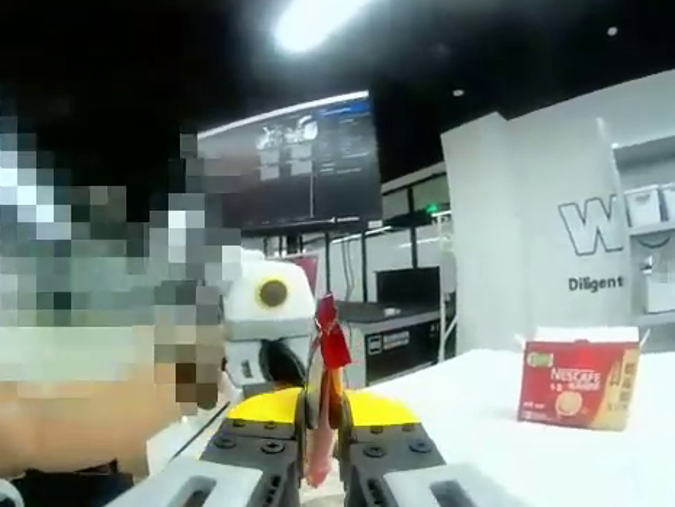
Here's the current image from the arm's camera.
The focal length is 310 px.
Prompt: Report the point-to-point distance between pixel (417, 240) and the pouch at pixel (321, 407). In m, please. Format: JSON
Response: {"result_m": 4.09}

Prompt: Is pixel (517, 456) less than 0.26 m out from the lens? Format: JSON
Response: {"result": false}

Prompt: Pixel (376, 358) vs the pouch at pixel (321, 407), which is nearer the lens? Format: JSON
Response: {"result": "pouch at pixel (321, 407)"}

